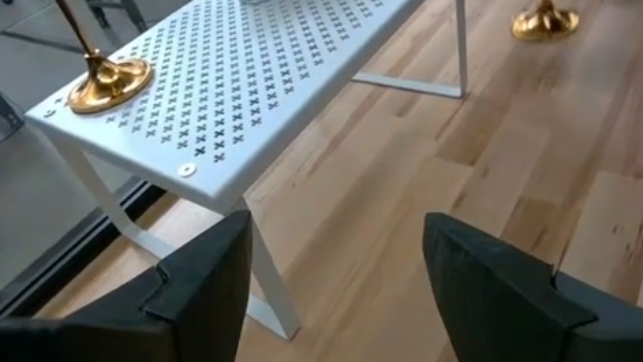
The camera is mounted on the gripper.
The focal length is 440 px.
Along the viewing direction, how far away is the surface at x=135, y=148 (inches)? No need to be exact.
It's about 11 inches away.
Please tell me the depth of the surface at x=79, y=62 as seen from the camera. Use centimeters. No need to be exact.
Somewhere near 330 centimeters.
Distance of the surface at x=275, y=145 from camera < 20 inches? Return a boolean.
True
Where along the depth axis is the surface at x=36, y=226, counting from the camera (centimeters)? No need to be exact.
It's 205 centimeters away.
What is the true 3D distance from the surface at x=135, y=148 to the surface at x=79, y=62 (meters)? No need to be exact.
Close to 3.63 meters.
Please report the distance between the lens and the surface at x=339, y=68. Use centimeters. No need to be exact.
Maybe 28 centimeters.
